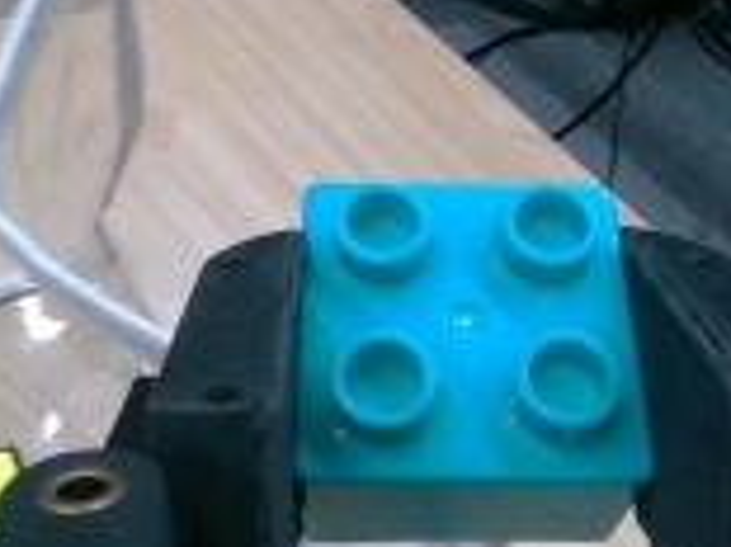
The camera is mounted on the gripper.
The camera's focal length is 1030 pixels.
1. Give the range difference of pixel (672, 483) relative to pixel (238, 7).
-46.9 cm
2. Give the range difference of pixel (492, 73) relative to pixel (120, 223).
122.0 cm
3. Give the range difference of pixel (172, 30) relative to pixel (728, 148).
-110.4 cm
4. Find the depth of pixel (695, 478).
8.0 cm
